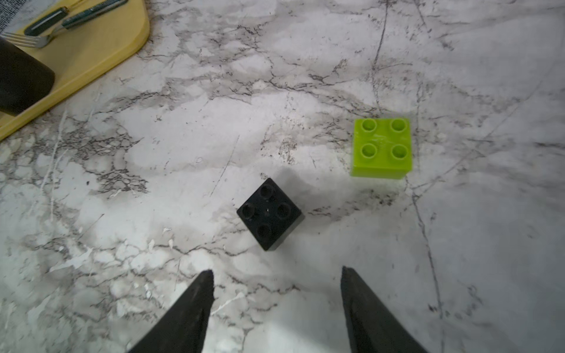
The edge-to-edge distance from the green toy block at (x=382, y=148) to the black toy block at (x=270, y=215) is 4.0cm.
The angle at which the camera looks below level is 68 degrees.
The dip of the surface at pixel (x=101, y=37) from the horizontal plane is 2 degrees.
